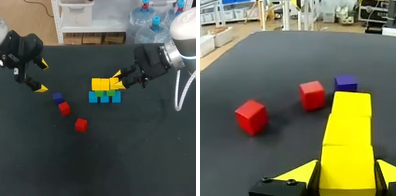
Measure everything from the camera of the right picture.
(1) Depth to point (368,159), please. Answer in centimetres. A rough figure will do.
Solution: 10 centimetres
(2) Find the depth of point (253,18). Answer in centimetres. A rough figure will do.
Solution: 426 centimetres
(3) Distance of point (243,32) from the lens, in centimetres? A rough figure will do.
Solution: 364 centimetres
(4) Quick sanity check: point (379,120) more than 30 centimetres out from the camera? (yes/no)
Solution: no
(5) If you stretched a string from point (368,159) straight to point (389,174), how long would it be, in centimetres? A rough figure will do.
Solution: 2 centimetres
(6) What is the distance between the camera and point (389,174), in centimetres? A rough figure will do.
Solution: 8 centimetres
